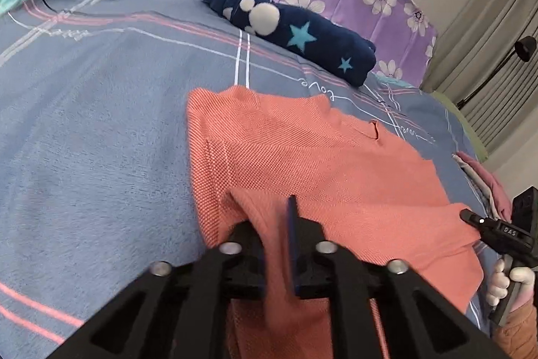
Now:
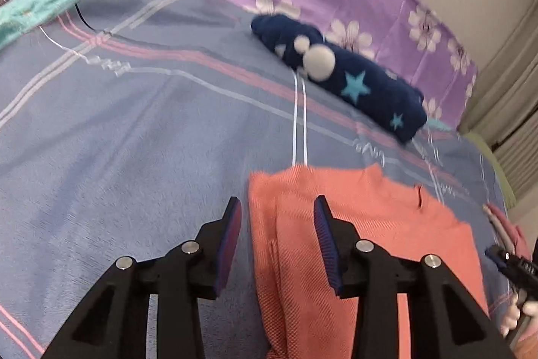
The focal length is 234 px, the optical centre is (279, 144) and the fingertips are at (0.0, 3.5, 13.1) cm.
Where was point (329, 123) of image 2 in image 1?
[274, 64]
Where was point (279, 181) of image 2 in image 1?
[217, 96]
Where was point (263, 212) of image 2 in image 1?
[200, 119]
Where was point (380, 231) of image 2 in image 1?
[332, 155]
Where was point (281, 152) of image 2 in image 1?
[223, 81]
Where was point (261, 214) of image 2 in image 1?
[198, 121]
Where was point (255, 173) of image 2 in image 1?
[194, 90]
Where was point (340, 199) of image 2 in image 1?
[282, 116]
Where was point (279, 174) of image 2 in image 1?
[218, 92]
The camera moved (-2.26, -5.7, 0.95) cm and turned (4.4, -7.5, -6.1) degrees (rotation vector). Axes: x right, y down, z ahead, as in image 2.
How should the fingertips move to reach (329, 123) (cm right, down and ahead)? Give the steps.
In image 1: (274, 64)
Lens distortion: too large to triangulate
Depth by eye: about 30.3 cm
Right of the camera = (x - centre x) * depth / focal length = (329 - 279) * 30.3 / 234 = 6.5 cm
Down from the camera = (y - centre y) * depth / focal length = (123 - 144) * 30.3 / 234 = -2.7 cm
From the fingertips = (right, down, depth) - fingertips = (6.5, -2.7, 30.3) - (0.0, 3.5, 13.1) = (6.5, -6.2, 17.2) cm
Between the fingers? no
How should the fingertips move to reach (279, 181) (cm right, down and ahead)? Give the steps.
In image 1: (217, 96)
Lens distortion: small
With the camera's turn undone = (217, 96) rotated by (-4.4, 7.5, 6.1) degrees = (254, 111)
Parallax in y = 111 - 181 = -70 px
Pixels from centre = 111 - 144 = -33 px
Depth = (focal length * move down - pixels from centre * move ahead) / parallax = (234 * (-5.7) - (-33) * 0.95) / (-70) = (-1333.8 - (-31.35)) / (-70) = -1302.45 / (-70) = 18.6 cm
Right of the camera = (x - centre x) * depth / focal length = (279 - 279) * 18.6 / 234 = 0.0 cm
Down from the camera = (y - centre y) * depth / focal length = (181 - 144) * 18.6 / 234 = 2.9 cm
From the fingertips = (right, down, depth) - fingertips = (0.0, 2.9, 18.6) - (0.0, 3.5, 13.1) = (0.0, -0.6, 5.5) cm
Between the fingers? no
